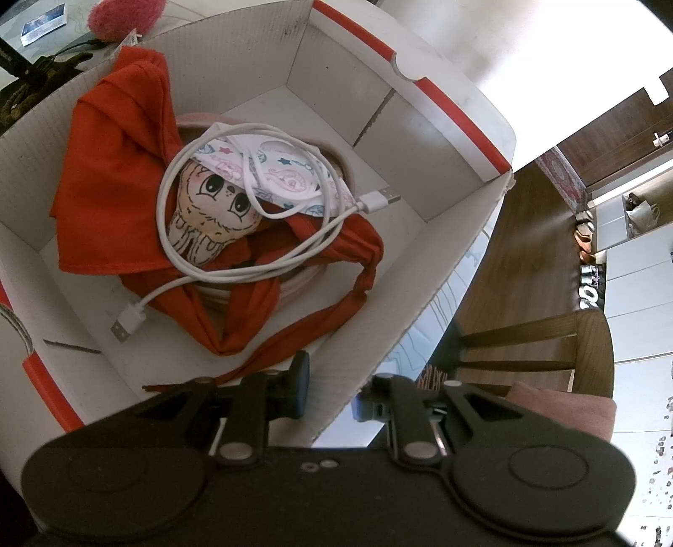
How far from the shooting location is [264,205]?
0.160 meters

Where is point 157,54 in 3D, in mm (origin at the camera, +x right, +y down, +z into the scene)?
(-100, -130, 115)

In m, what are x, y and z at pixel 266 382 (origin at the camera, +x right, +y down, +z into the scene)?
(-0.021, 0.029, 0.089)

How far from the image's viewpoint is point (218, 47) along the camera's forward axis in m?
0.155

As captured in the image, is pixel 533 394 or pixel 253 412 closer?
pixel 253 412

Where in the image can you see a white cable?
(236, 269)

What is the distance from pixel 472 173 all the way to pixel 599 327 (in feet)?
1.309

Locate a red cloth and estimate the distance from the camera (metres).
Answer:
[109, 168], 0.112 metres

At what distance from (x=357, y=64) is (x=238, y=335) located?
0.681 ft

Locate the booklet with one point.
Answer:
[42, 23]

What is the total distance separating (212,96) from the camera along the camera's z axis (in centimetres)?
19.9

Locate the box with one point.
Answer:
(378, 316)

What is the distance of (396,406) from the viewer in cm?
7.5

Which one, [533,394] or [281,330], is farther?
[533,394]

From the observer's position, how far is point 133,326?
0.162 metres

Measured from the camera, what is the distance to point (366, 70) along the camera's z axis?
0.190 metres

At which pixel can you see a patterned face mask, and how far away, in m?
(274, 172), 0.168 m

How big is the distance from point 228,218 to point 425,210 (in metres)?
0.176

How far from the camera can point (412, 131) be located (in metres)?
0.207

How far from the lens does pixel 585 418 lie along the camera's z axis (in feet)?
0.993

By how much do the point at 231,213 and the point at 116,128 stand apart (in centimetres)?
7.9

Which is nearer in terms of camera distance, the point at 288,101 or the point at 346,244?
the point at 346,244
